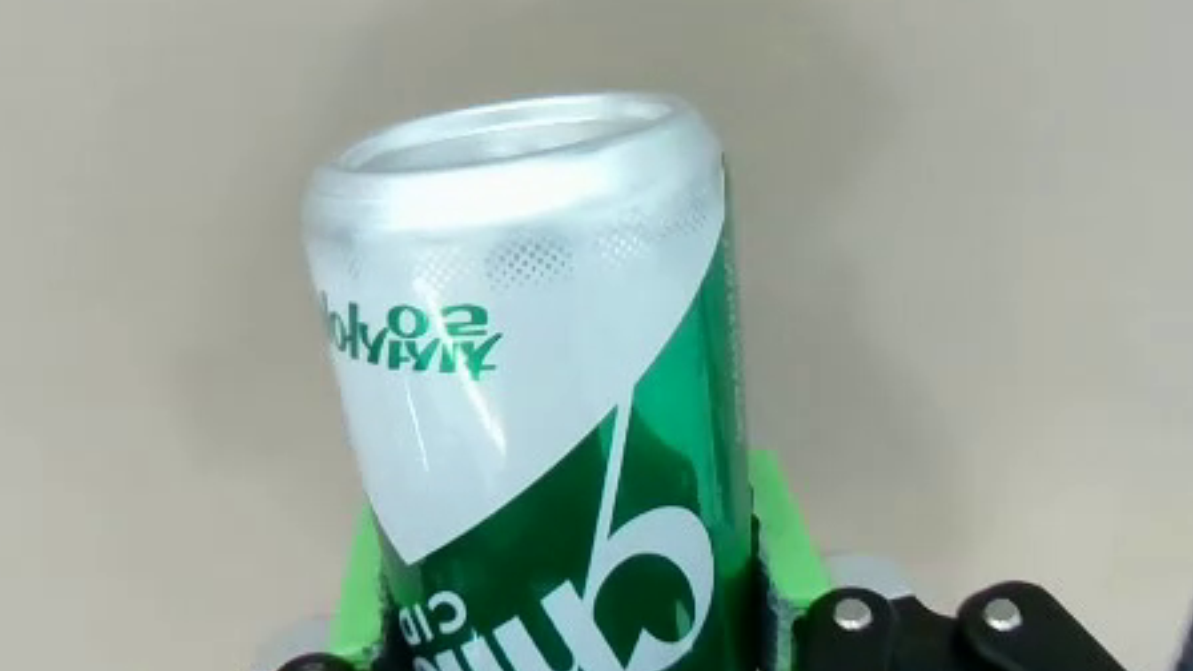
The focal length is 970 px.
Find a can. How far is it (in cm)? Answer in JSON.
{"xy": [525, 275], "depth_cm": 9.6}
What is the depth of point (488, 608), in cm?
10.7
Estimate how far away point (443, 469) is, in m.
0.104
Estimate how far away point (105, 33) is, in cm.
17.7
